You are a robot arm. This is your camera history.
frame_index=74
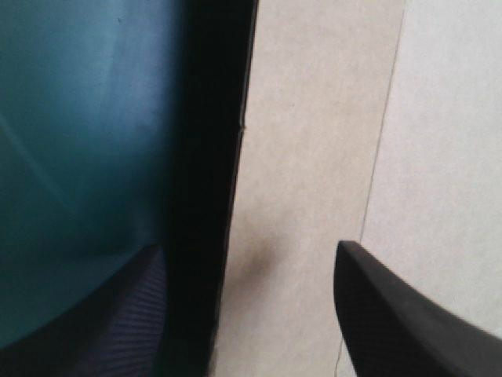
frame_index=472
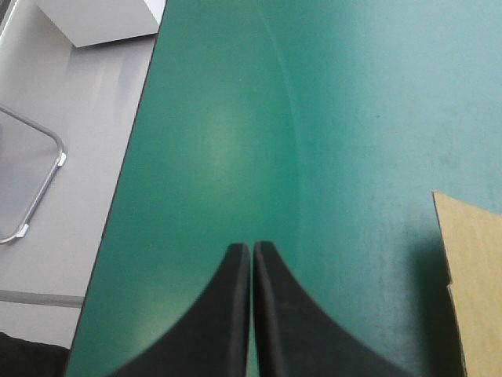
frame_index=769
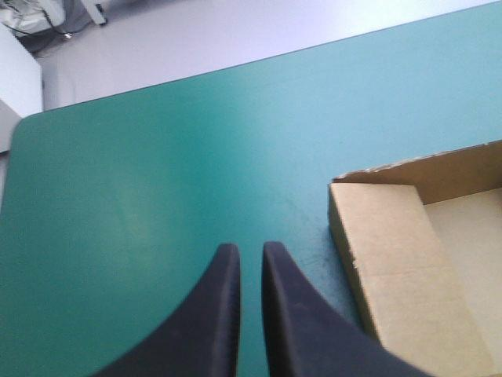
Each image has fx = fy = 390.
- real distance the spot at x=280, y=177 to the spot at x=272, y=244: 36.3 centimeters.
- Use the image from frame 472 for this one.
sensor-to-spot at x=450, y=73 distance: 34.4 centimeters.
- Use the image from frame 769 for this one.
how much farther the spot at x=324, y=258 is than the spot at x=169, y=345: 36.2 centimeters.
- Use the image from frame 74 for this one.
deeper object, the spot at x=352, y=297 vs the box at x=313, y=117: The box at x=313, y=117.
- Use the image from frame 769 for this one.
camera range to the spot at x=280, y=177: 47.4 centimeters.
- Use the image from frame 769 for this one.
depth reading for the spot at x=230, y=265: 9.9 centimeters.
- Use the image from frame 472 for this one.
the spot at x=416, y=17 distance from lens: 37.1 centimeters.
